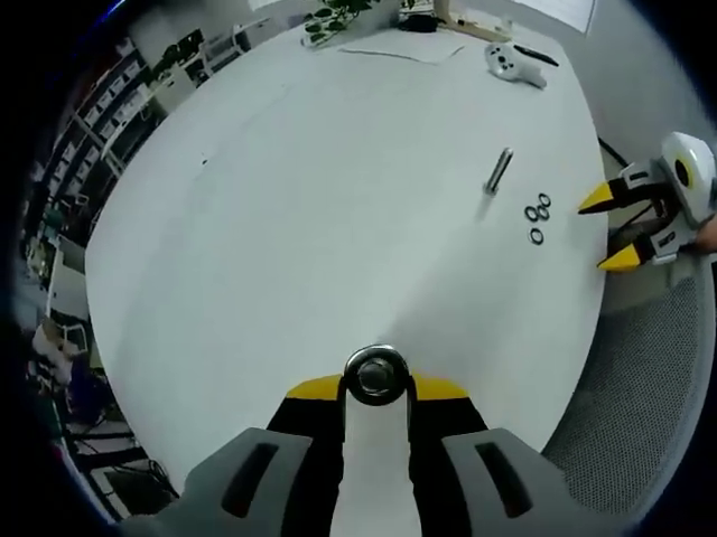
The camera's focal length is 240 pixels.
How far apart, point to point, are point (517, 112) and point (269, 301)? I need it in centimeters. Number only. 44.3
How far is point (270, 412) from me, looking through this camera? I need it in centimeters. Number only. 18.1
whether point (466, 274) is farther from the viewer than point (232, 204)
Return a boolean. false
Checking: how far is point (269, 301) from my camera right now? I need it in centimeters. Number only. 21.2
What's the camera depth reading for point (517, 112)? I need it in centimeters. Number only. 26.5
